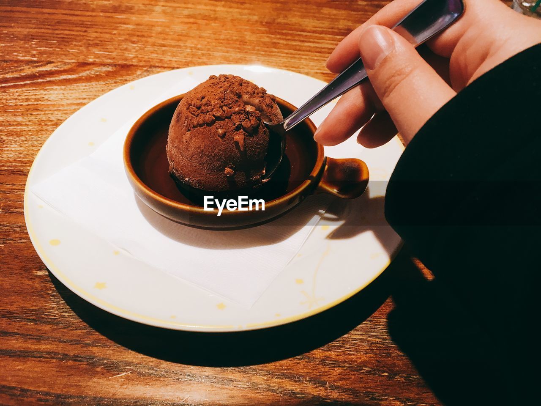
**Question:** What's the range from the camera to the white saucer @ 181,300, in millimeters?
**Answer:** 223 mm.

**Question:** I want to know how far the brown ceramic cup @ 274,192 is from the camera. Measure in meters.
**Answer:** 0.280 m.

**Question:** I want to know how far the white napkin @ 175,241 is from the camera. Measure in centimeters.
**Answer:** 25.3 cm.

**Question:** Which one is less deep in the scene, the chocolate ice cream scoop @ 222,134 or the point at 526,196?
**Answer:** The point at 526,196.

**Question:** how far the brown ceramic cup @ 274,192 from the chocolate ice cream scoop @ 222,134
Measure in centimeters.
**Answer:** 4.9 cm.

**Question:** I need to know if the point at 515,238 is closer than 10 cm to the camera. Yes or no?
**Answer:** No.

